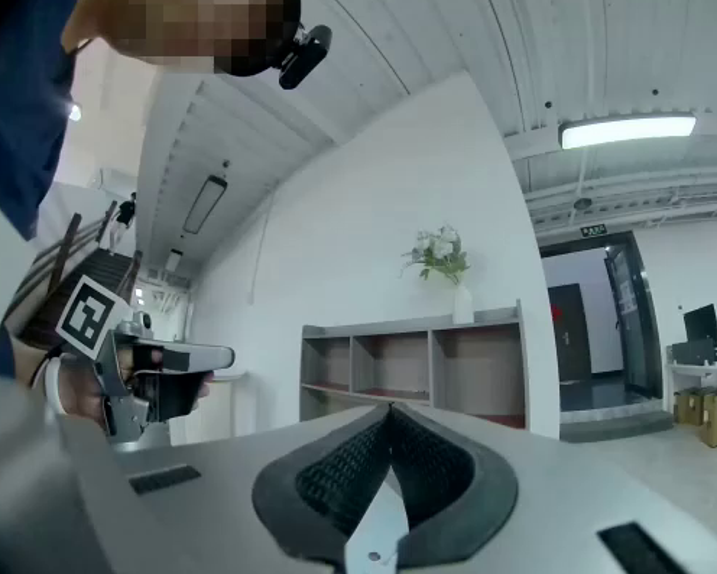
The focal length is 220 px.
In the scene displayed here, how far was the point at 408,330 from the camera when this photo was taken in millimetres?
647

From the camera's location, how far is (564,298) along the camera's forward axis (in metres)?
2.535

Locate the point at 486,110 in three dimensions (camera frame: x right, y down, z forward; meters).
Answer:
(0.599, -0.908, 0.812)

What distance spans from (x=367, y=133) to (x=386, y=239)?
0.989m

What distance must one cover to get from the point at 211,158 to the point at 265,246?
1.100 meters

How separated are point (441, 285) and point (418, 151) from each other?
0.767 metres

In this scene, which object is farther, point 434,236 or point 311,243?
point 311,243

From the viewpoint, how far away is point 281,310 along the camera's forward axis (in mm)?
1437

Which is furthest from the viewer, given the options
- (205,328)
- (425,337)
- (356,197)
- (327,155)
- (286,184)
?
(205,328)

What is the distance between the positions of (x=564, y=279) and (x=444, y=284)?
3475 millimetres

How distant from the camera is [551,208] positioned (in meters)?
1.957

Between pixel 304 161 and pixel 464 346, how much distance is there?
2.178 meters

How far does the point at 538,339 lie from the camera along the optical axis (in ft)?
1.590

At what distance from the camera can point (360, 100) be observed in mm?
1331

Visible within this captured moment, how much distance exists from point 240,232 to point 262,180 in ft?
2.634

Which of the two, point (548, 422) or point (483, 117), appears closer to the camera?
point (548, 422)

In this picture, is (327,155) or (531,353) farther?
(327,155)

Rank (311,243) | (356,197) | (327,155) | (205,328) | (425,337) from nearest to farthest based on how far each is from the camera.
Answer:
(425,337) → (356,197) → (311,243) → (327,155) → (205,328)

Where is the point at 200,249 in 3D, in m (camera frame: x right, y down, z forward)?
(-2.882, -0.698, 3.616)

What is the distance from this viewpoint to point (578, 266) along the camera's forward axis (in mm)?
2429

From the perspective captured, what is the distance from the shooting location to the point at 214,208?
8.642 ft

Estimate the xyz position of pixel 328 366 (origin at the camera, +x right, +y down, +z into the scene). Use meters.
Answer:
(-0.147, 0.375, 1.002)

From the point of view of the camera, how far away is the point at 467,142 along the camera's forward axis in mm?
836
